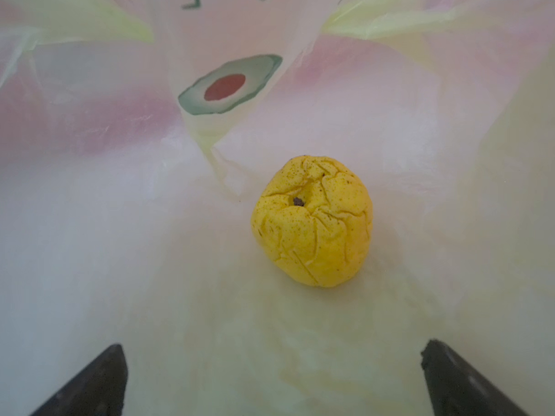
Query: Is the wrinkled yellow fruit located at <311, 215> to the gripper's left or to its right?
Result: right
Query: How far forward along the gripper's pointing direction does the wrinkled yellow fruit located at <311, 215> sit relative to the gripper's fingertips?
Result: 8.2 cm
